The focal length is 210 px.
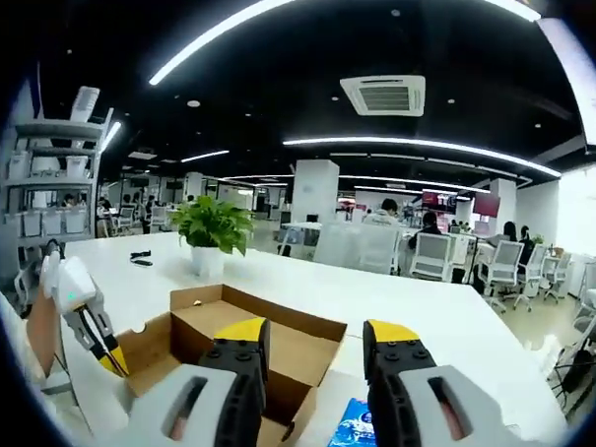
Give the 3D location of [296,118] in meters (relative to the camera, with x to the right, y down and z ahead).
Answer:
(-0.051, -1.800, 3.241)

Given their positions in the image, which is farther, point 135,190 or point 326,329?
point 135,190

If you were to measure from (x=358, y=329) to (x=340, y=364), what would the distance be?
161mm

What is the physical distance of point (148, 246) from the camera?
1.077 m

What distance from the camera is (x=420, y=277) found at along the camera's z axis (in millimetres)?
2283

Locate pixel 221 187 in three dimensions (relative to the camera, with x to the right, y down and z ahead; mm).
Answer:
(-1990, -932, 5064)

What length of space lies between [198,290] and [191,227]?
36.5cm

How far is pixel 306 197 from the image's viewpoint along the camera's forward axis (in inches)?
205.85

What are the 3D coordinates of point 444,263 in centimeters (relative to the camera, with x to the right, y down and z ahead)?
(183.6, 49.5, 209.9)

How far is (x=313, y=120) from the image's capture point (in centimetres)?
324.8

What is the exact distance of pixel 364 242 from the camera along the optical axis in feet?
3.728

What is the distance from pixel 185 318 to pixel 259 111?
134.93 inches

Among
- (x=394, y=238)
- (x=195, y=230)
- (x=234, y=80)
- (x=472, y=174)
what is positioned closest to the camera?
(x=195, y=230)

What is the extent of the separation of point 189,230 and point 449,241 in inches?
104.93

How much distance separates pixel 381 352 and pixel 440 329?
582mm

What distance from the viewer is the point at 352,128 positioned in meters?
3.322

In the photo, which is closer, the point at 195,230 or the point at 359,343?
the point at 359,343

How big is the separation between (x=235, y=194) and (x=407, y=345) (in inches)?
209.23

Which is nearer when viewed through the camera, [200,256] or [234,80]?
[200,256]

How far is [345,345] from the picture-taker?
1.361 ft

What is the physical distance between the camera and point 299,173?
206.50 inches

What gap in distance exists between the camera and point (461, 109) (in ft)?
6.147

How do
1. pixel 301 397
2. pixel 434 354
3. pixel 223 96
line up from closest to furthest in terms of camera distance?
pixel 301 397
pixel 434 354
pixel 223 96
